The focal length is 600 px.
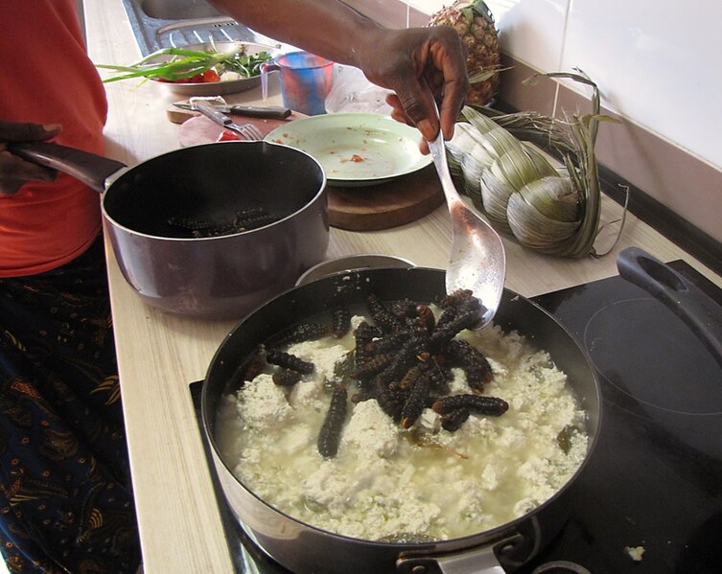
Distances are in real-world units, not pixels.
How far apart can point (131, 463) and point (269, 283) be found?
26 cm

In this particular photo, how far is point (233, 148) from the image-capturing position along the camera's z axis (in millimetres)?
894

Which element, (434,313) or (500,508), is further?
(434,313)

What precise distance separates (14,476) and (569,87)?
4.04 feet

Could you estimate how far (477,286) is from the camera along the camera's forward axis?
747mm

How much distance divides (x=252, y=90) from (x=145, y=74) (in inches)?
10.1

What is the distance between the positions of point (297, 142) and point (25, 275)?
21.4 inches

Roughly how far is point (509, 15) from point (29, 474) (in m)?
1.28

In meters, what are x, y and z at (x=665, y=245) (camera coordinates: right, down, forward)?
(0.46, -0.06, 0.92)

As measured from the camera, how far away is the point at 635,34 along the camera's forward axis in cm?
89

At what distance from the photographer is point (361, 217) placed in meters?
0.97

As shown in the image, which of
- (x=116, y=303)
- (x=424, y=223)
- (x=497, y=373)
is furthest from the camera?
(x=424, y=223)

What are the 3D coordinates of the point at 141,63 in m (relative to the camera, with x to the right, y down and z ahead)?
(-0.56, -0.57, 1.54)

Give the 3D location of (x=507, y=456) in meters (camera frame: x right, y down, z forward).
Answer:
(0.14, 0.16, 0.58)

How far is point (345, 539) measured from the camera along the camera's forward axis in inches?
16.7

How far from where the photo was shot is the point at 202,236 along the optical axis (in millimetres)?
833

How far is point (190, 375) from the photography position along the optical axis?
0.73 meters

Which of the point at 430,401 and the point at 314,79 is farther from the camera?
the point at 314,79

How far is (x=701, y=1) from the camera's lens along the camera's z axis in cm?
77

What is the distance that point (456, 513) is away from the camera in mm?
524

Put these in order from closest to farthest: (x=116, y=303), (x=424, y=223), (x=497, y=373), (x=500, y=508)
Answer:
(x=500, y=508), (x=497, y=373), (x=116, y=303), (x=424, y=223)

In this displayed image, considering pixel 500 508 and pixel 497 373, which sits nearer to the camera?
pixel 500 508

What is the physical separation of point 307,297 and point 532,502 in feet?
1.13
